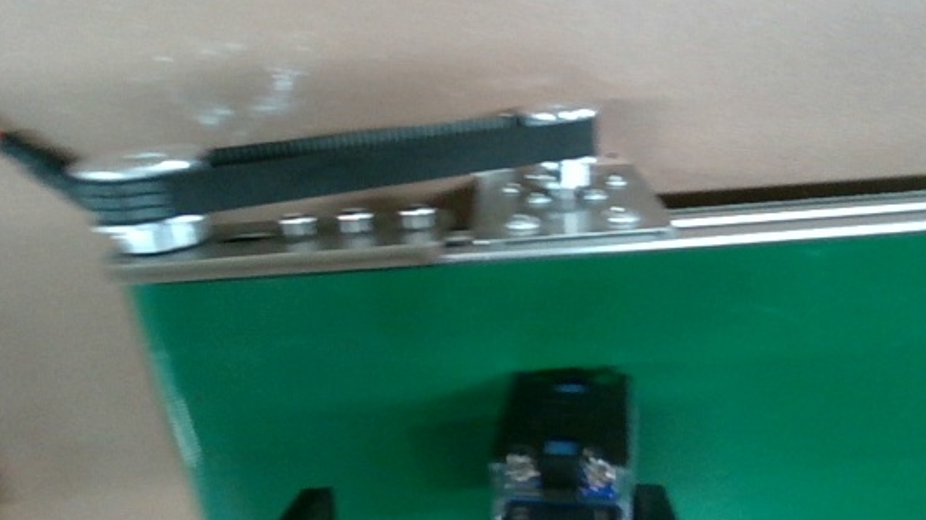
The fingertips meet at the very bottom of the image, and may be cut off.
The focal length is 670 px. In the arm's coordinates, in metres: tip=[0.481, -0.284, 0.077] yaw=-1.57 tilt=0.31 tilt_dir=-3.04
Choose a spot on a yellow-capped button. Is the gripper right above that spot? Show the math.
Yellow-capped button: at (562, 482)
Going straight down, the gripper lands at: (486, 468)
Offset right in the image ~ 0.018 m
Offset up in the image ~ 0.015 m (measured parallel to the ground, though from here the point appears below the landing spot)
Image right, in the arm's axes = (cos(yaw), sin(yaw)) = (cos(-1.57), sin(-1.57)) = (0.001, -1.000)
Image up, in the arm's axes = (-sin(yaw), cos(yaw)) = (1.000, 0.001)
Move = offset right * image right + offset up * image up = 0.018 * (0.001, -1.000) + 0.015 * (1.000, 0.001) = (0.015, -0.018) m
Goal = tip + move = (0.481, -0.284) + (0.015, -0.018) = (0.496, -0.302) m
Length of the move = sqrt(0.015**2 + (-0.018)**2) = 0.023 m
Lined up (within 0.02 m)? 0.023 >= 0.02, so no
